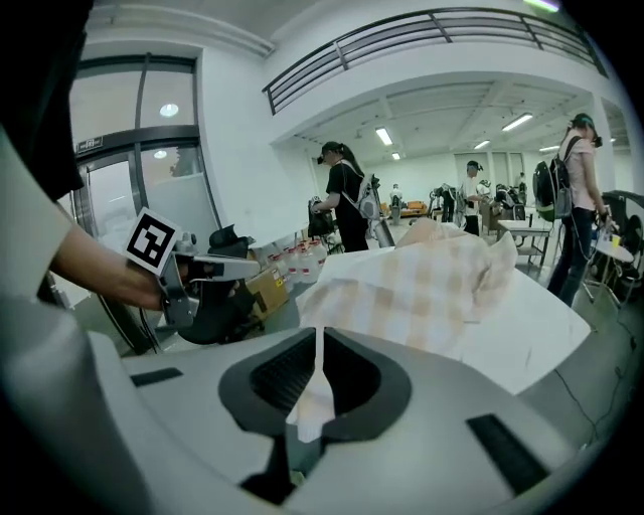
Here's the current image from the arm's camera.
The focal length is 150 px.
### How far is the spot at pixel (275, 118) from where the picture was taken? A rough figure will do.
2.1m.

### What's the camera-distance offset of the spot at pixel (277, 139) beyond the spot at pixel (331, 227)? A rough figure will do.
0.8m.

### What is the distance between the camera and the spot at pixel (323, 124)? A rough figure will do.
2.5m.

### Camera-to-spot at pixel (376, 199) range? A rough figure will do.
1.2m.

